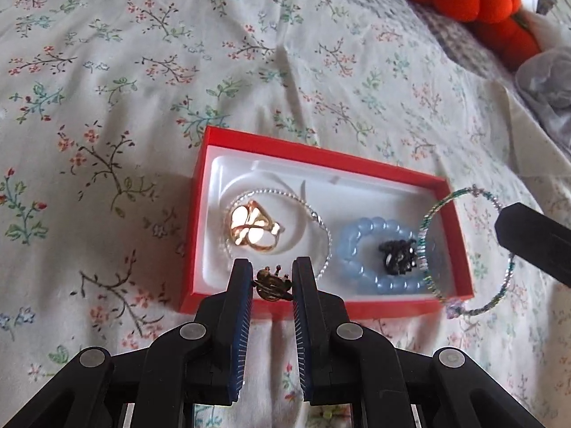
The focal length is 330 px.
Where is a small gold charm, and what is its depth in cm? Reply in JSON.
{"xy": [252, 220], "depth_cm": 17.6}
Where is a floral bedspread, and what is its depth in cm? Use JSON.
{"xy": [78, 62], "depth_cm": 22.7}
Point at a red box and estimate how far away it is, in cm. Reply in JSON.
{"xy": [252, 150], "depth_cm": 19.4}
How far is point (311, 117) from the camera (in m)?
0.29
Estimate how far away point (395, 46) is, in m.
0.42
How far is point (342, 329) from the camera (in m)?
0.08
